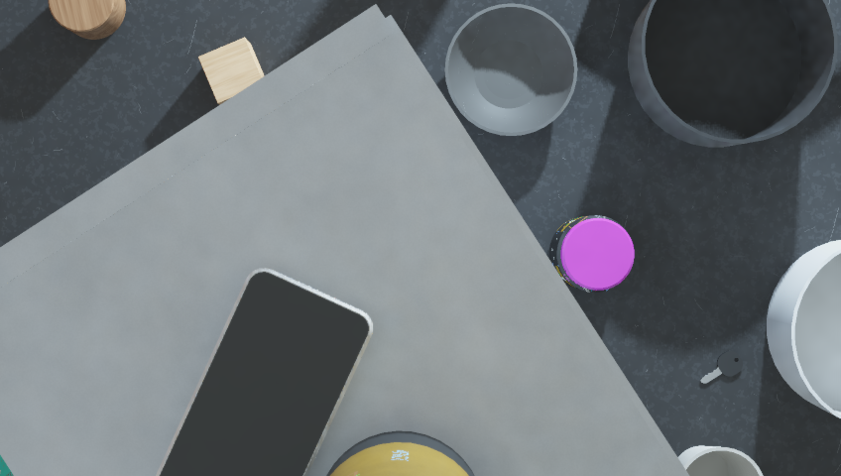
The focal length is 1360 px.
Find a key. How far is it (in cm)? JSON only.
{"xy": [725, 366], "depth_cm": 126.8}
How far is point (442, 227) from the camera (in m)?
0.712
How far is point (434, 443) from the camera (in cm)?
69.3
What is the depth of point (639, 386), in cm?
127.2
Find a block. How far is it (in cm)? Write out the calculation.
Pixel: (231, 68)
Endpoints: (208, 81), (257, 59)
Size in pixels = √((257 − 208)² + (81 − 59)²) = 54 px
Actual size ≈ 4.8 cm
Distance from the camera = focal length × actual size ÷ size in pixels = 1360 × 4.8 ÷ 54 = 120.9 cm
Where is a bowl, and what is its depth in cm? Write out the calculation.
Pixel: (511, 69)
Endpoints: (445, 69), (576, 69)
Size in pixels = 576 − 445 = 131 px
Actual size ≈ 11.9 cm
Distance from the camera = focal length × actual size ÷ size in pixels = 1360 × 11.9 ÷ 131 = 123.5 cm
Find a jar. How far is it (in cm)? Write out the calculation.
Pixel: (592, 253)
Endpoints: (592, 215), (592, 292)
Size in pixels = 292 − 215 = 77 px
Actual size ≈ 6.6 cm
Distance from the camera = focal length × actual size ÷ size in pixels = 1360 × 6.6 ÷ 77 = 116.6 cm
